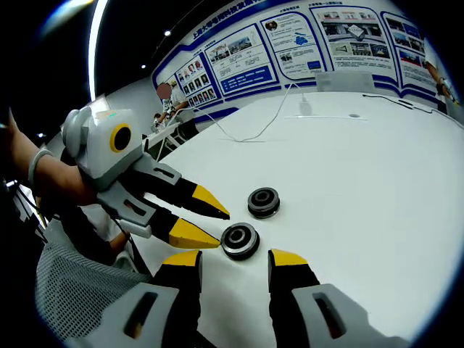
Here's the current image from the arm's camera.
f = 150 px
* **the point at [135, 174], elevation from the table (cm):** 12
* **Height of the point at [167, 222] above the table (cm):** 8
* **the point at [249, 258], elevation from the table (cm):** 0
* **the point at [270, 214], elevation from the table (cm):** 0
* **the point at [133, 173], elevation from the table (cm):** 12
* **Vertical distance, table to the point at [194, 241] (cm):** 6
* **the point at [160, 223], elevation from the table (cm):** 8
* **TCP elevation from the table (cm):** 4
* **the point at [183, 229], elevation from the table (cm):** 7
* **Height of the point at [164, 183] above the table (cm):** 10
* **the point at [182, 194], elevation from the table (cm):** 8
